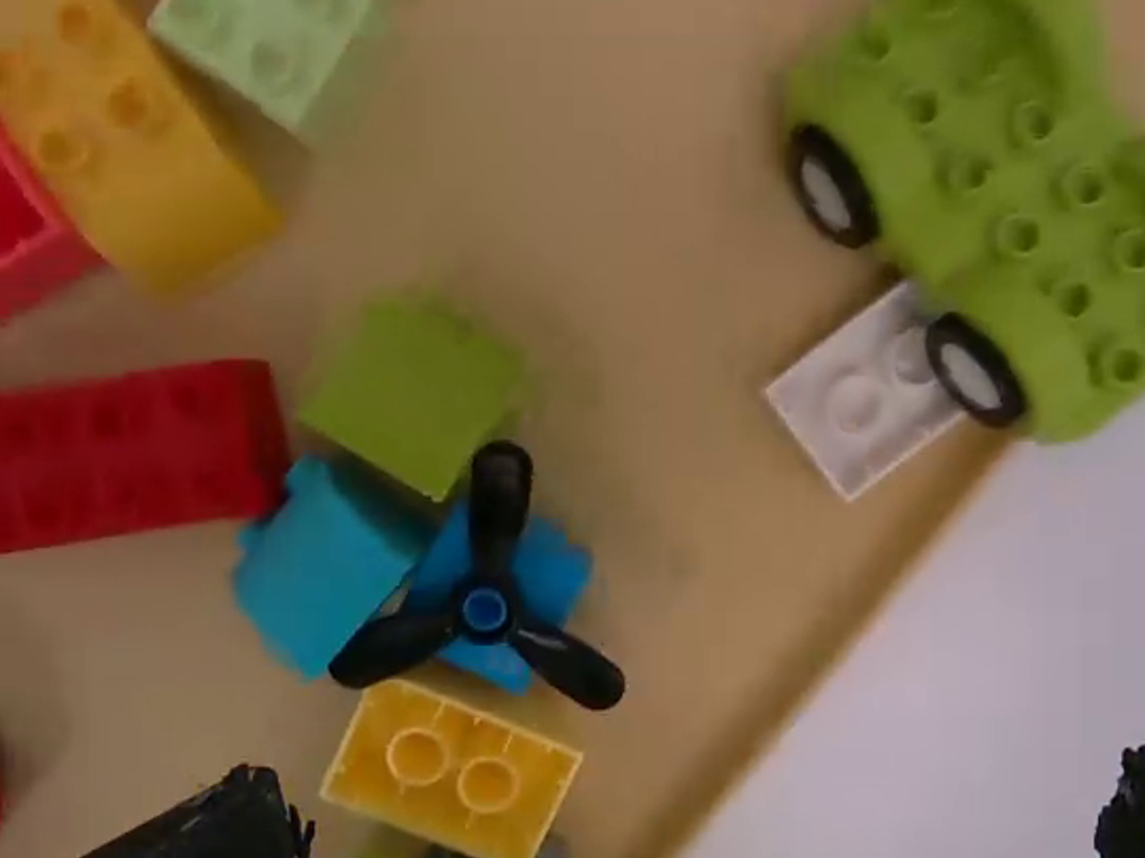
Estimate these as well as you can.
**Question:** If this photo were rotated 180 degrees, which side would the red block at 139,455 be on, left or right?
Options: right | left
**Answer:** right

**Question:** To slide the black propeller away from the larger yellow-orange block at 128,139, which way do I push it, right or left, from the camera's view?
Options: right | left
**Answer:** right

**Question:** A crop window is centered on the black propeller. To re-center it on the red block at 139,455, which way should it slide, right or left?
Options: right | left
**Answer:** left

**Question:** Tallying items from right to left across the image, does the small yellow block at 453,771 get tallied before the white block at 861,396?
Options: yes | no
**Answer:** no

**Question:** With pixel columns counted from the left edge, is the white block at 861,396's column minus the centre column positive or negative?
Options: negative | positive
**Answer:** positive

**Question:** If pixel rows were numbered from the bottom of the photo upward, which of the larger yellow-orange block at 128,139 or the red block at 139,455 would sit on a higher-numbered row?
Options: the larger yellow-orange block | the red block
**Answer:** the larger yellow-orange block

